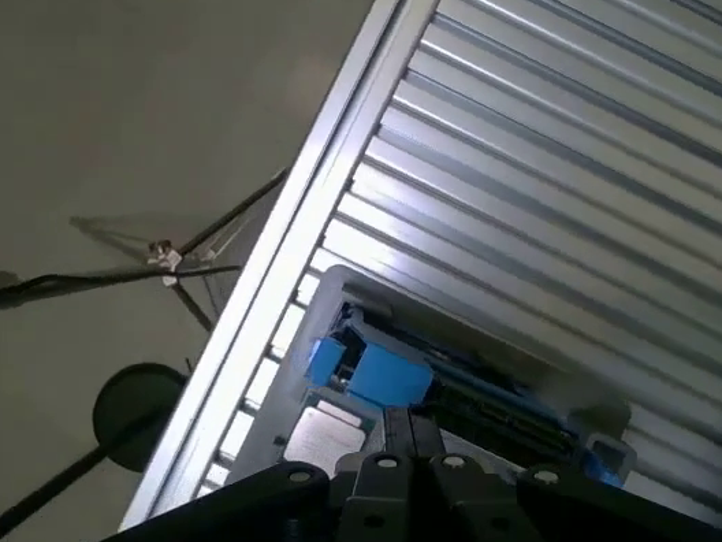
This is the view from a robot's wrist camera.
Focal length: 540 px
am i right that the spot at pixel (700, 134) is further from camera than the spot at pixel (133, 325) no
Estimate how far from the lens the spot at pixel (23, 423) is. 1.166 meters
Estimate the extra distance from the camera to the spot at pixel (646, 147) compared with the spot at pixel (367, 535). 0.261 meters
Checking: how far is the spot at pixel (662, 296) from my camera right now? 0.352 meters
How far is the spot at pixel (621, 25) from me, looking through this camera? 0.346 meters
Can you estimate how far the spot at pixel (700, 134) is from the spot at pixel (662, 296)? 0.108 meters
